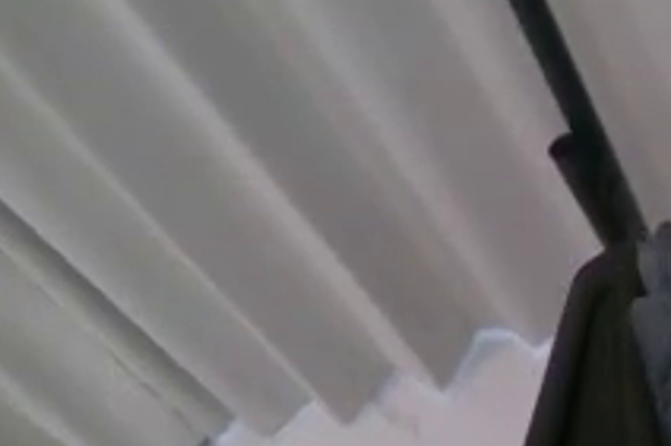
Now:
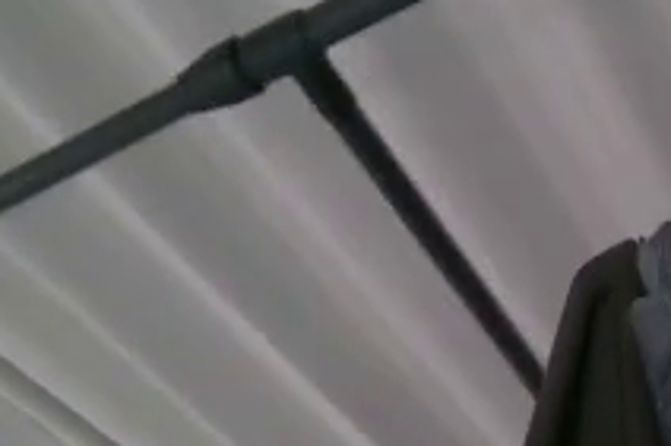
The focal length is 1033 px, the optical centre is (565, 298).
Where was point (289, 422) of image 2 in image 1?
[260, 252]
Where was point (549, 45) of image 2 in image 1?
out of view
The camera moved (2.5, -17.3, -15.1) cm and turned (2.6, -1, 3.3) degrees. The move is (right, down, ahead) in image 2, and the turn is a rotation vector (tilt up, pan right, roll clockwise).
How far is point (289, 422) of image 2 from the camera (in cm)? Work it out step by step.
Match in image 1: (260, 252)
Lens distortion: small
Without the rotation = (260, 252) rotated by (-2.6, 1, -3.3) degrees = (279, 316)
Disparity in y = 316 − 422 = -106 px
Pixels from centre = 316 − 298 = 18 px
Depth = (focal length × move down − pixels from centre × move ahead) ÷ disparity = (1033 × (-17.3) − 18 × (-15.1)) ÷ (-106) = (-17870.9 − (-271.8)) ÷ (-106) = -17599.1 ÷ (-106) = 166.0 cm
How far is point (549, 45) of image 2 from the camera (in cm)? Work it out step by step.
Match in image 1: out of view, so can't triangulate
Depth ≈ 124.8 cm
